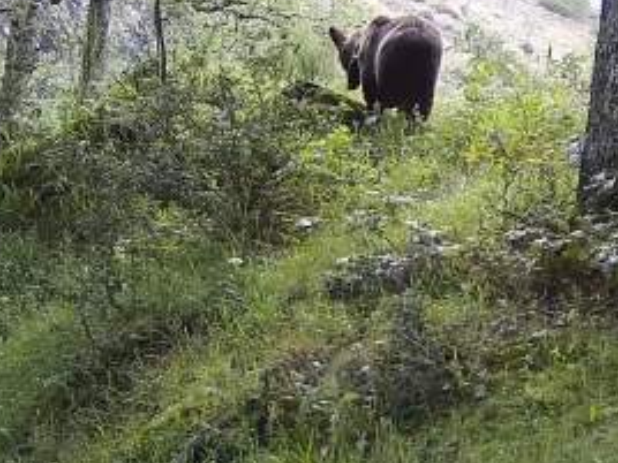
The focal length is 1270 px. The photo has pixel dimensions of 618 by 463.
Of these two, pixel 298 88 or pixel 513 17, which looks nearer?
pixel 298 88

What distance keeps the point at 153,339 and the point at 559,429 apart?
133 inches

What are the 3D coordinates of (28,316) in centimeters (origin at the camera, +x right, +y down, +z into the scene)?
(-216, 66, 1022)

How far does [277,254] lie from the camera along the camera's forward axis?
384 inches

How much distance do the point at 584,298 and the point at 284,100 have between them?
15.7ft

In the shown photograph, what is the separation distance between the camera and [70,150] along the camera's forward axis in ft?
38.8

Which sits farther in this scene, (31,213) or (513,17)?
(513,17)

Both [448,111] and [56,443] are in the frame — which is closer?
[56,443]

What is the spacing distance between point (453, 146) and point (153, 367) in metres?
4.65

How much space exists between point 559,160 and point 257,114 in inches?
110

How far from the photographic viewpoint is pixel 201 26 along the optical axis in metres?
18.5

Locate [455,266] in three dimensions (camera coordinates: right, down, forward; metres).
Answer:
(0.96, 0.23, 8.26)

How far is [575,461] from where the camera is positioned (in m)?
5.85

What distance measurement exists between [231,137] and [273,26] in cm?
807

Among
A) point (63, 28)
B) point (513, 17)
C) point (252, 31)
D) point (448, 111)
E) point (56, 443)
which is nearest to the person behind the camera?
point (56, 443)

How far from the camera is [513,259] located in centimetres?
793

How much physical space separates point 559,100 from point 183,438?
6.82m

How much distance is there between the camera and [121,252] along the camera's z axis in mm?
9635

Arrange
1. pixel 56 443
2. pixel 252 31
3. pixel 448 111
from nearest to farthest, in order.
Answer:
pixel 56 443 → pixel 448 111 → pixel 252 31

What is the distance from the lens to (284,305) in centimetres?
853

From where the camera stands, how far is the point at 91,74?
1617 cm

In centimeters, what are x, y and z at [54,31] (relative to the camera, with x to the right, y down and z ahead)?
(-431, -342, 2215)

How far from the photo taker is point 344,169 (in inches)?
430
